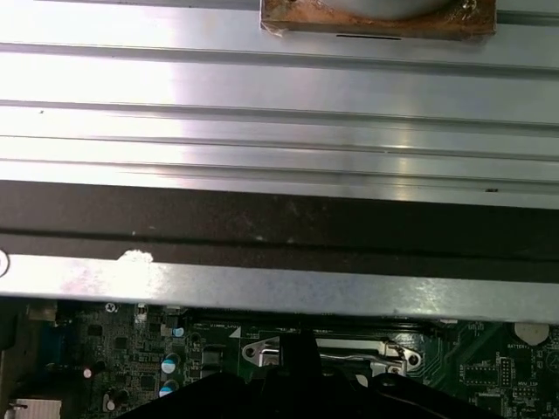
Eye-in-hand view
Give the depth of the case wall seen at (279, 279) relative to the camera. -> The case wall seen at (279, 279) sits about 2.1 in away.
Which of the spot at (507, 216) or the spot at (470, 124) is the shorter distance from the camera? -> The spot at (507, 216) is in front.
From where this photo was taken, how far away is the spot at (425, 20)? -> 9.1 in.
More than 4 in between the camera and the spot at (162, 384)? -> yes
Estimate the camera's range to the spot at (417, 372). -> About 7.8 in.
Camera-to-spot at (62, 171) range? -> Depth: 9.2 in.
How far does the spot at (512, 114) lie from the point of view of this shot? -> The camera is 9.4 in from the spot at (512, 114).
